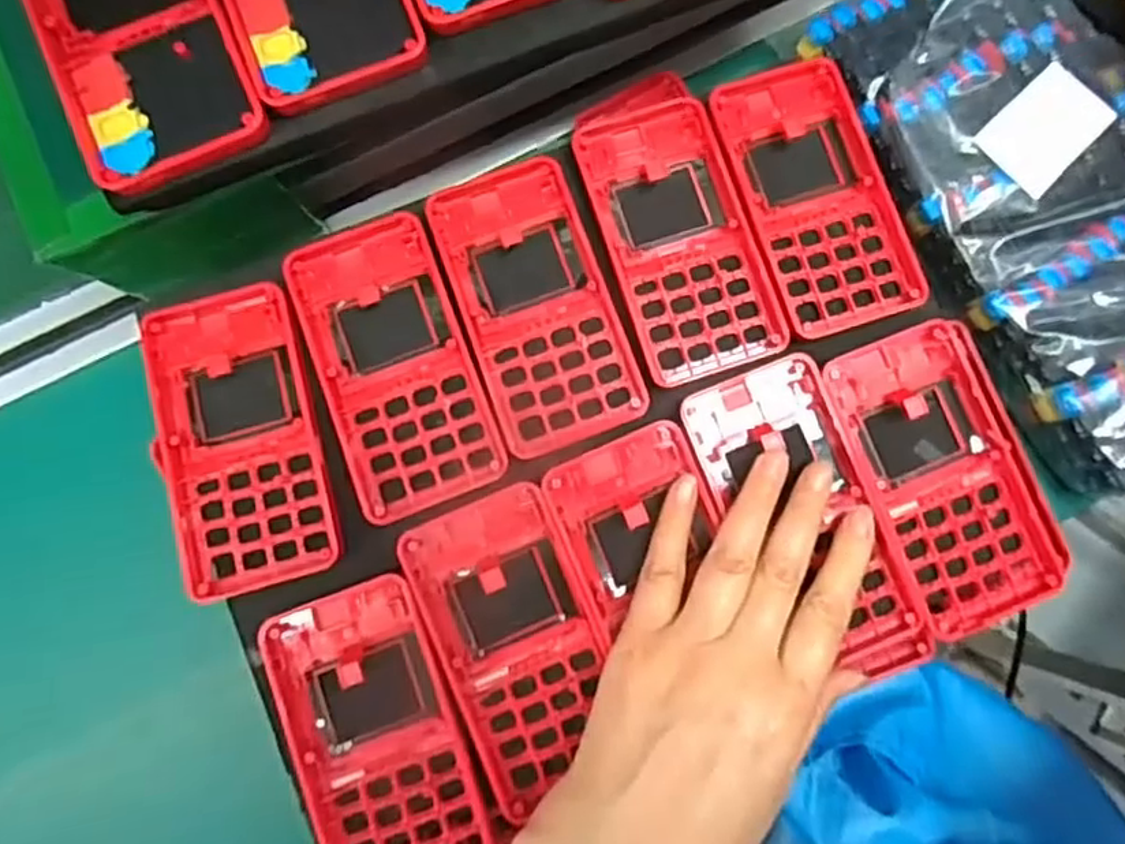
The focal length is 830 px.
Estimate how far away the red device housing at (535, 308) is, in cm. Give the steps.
Edges: (488, 173), (589, 440)
Real size ≈ 12.4 cm
Size in the image = sqrt((589 - 488)^2 + (440 - 173)^2) = 285 px
Depth = focal length * real size / size in the image = 830 * 12.4 / 285 = 36.1 cm
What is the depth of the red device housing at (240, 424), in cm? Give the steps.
Edges: (202, 298), (273, 587)
Real size ≈ 12.6 cm
Size in the image = sqrt((273 - 202)^2 + (587 - 298)^2) = 298 px
Depth = focal length * real size / size in the image = 830 * 12.6 / 298 = 35.1 cm
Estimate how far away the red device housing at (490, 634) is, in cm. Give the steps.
Edges: (414, 527), (531, 814)
Real size ≈ 12.4 cm
Size in the image = sqrt((531 - 414)^2 + (814 - 527)^2) = 310 px
Depth = focal length * real size / size in the image = 830 * 12.4 / 310 = 33.2 cm
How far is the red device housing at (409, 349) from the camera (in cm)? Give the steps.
Edges: (345, 230), (438, 507)
Real size ≈ 12.5 cm
Size in the image = sqrt((438 - 345)^2 + (507 - 230)^2) = 292 px
Depth = focal length * real size / size in the image = 830 * 12.5 / 292 = 35.5 cm
